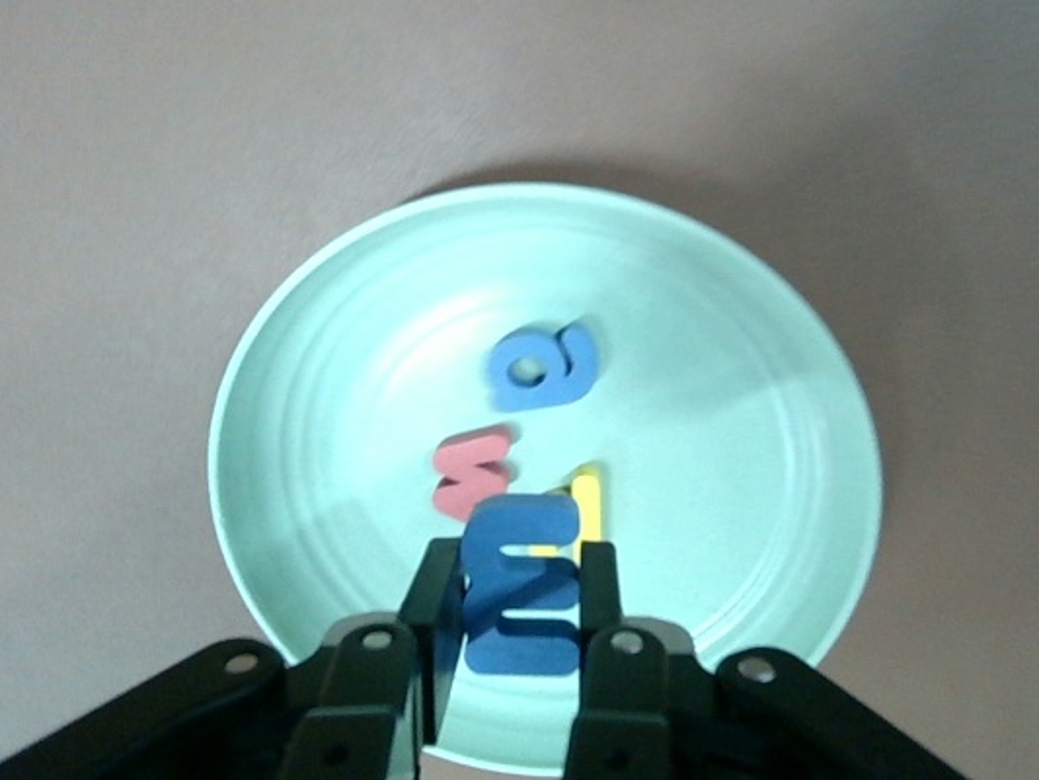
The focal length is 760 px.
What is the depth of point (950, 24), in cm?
20.2
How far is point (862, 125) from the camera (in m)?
0.211
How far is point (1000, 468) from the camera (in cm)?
24.0
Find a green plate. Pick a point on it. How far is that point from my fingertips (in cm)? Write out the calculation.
Where the fingertips would meet: at (520, 606), depth ≈ 16.4 cm
Green plate: at (724, 420), depth ≈ 23.3 cm
Forward = object depth − fingertip depth = 23.3 − 16.4 = 6.9 cm
Right of the fingertips ≈ 5.9 cm
Down from the fingertips ≈ -3.1 cm
Straight-line distance = √(forward² + right² + down²) = √(6.9² + 5.9² + (-3.1)²) = 9.6 cm
